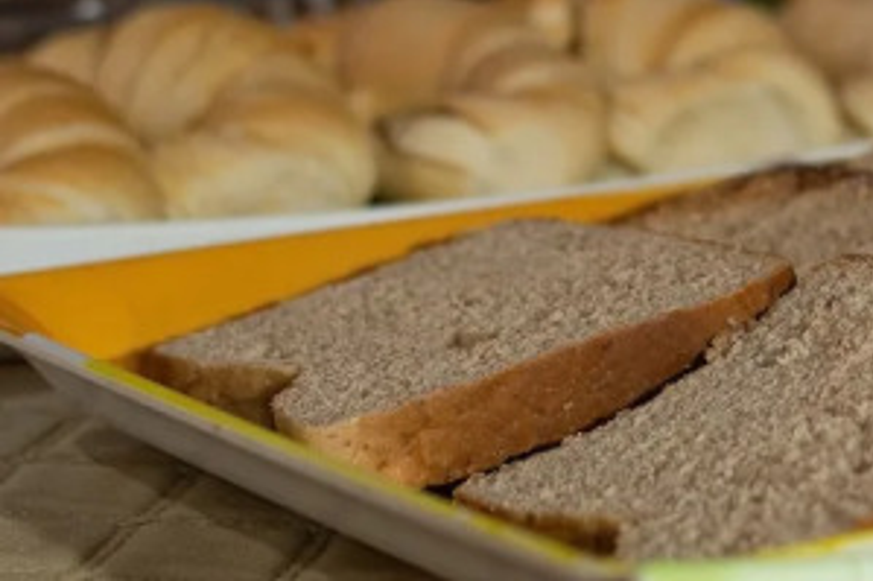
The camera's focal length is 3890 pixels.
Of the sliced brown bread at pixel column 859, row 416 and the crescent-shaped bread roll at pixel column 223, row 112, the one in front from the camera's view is the sliced brown bread.
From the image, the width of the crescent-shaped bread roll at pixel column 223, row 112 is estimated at 46 mm.
